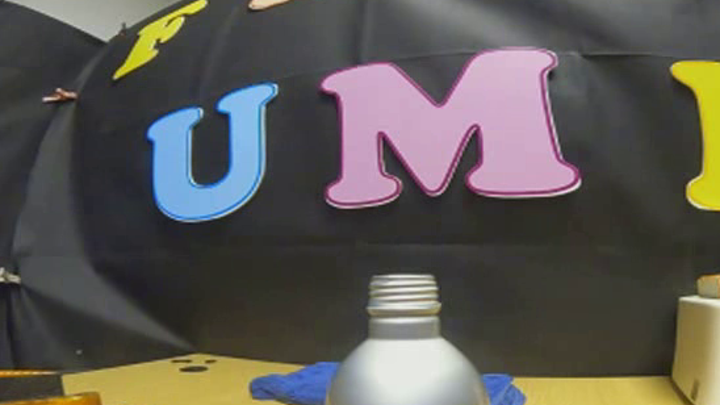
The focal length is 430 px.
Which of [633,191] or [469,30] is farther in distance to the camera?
[469,30]

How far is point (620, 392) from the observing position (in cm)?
41.4

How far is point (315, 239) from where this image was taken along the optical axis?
652mm

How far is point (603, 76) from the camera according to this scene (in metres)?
0.492

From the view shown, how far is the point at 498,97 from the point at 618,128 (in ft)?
0.555

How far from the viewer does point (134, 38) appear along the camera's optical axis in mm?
878

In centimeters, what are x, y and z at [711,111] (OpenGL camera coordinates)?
(46.5, 18.6, -42.0)

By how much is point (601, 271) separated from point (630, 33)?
1.346 ft

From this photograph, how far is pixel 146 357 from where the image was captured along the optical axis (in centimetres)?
81.5

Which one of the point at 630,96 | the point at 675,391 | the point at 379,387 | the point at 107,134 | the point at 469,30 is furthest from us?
the point at 107,134

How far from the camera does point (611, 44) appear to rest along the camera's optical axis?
49.0 cm

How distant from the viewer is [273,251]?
2.239ft

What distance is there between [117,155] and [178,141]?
0.224m

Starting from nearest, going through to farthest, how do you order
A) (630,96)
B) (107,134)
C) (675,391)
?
(675,391) → (630,96) → (107,134)

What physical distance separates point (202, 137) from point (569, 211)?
0.629 metres

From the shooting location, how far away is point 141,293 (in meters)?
0.824

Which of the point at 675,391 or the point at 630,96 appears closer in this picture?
the point at 675,391

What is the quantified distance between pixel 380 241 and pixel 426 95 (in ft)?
0.828

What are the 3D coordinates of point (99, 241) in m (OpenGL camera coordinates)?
(-0.634, -0.060, -0.871)

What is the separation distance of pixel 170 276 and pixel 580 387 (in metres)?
0.777

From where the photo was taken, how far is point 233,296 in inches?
28.51

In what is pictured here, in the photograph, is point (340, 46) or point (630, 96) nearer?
point (630, 96)

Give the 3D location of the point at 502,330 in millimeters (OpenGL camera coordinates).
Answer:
(204, -204, -544)
